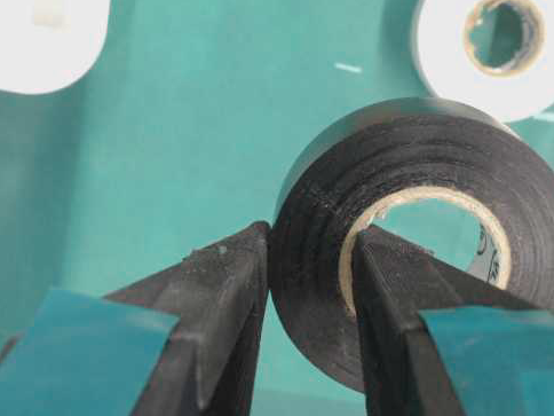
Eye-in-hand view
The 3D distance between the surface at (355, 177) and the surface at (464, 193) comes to 2.2 cm.
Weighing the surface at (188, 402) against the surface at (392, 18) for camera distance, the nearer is the surface at (188, 402).
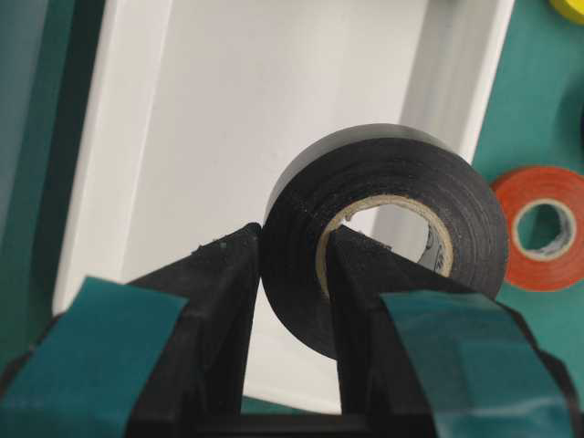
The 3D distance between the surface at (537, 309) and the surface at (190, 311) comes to 33.1 cm.
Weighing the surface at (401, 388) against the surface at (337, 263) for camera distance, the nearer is the surface at (401, 388).
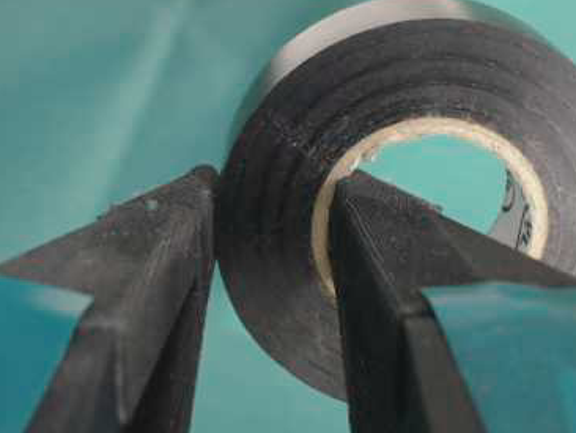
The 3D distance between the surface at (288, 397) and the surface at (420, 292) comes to 29.0 cm.
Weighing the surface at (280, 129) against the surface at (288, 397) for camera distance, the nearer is the surface at (280, 129).
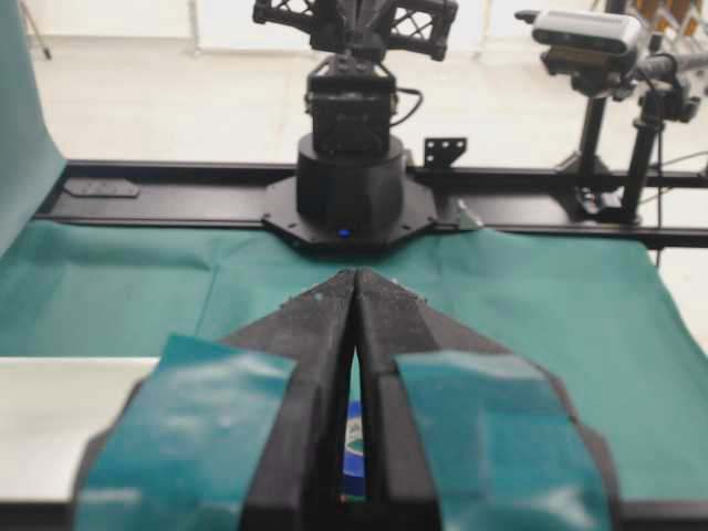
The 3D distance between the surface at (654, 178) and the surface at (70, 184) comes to 75.5 cm.
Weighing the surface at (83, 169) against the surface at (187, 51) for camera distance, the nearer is the surface at (83, 169).
